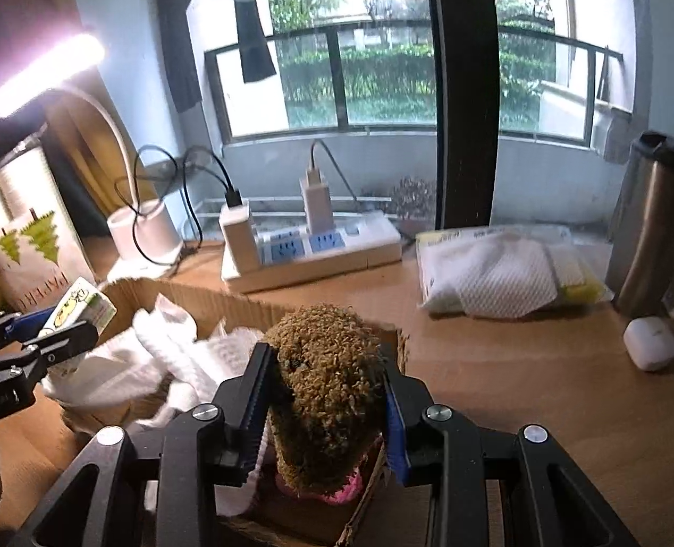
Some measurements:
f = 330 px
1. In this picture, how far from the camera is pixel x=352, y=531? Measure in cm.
Approx. 10.0 cm
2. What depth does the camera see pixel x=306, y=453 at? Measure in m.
Approx. 0.091 m
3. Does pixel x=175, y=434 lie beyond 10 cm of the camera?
Nope
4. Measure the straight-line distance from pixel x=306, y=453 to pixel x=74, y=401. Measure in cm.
Approx. 16.8 cm
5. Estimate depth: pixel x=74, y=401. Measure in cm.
Approx. 14.6 cm
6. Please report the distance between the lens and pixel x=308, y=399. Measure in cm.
Approx. 9.3 cm
